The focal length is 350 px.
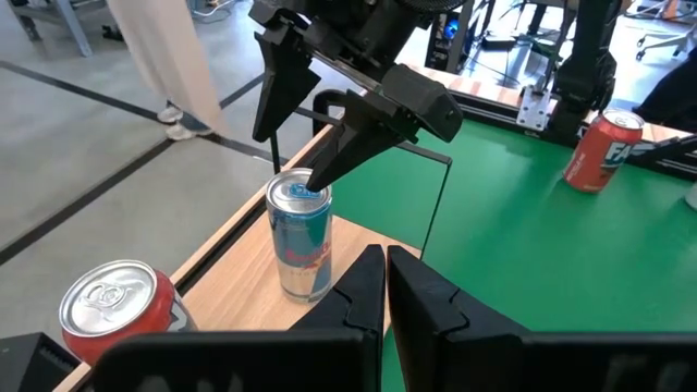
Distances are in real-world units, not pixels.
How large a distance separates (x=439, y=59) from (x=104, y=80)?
2331 mm

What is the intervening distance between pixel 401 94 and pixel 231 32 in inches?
134.79

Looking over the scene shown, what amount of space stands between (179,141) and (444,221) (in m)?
1.863

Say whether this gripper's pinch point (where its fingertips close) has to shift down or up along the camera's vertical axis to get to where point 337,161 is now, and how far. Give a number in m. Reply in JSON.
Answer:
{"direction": "up", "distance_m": 0.044}

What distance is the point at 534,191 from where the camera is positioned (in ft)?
1.862

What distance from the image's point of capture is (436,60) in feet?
7.925

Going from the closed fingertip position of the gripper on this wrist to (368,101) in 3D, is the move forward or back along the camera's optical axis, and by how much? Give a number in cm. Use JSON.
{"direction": "forward", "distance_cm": 9.7}

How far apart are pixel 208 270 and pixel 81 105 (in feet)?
8.131

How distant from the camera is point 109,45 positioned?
2.867m

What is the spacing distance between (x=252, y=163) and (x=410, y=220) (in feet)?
4.898

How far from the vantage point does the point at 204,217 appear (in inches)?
62.01

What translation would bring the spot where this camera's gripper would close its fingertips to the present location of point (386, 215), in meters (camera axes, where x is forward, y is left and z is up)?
(0.407, -0.040, -0.004)

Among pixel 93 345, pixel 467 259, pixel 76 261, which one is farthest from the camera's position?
pixel 76 261

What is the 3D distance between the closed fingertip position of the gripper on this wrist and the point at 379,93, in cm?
13.4

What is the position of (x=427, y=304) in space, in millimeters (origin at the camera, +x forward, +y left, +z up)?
(68, -15, -20)

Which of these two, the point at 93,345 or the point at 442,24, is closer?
the point at 93,345

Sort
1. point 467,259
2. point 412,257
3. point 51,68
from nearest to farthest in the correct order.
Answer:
point 412,257, point 467,259, point 51,68

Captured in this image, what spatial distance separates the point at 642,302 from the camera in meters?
0.429

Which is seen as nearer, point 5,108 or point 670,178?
point 670,178

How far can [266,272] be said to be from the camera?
1.249 feet

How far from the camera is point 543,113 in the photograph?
27.32 inches

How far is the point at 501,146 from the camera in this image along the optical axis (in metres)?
0.652

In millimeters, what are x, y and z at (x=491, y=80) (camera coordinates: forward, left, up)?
(2449, -976, 832)

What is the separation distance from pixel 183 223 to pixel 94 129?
1027 millimetres

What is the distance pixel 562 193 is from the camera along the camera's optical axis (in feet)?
1.856

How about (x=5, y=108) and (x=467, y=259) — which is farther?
(x=5, y=108)

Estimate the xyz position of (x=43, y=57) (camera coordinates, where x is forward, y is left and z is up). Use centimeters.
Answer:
(264.7, 234.0, 107.8)
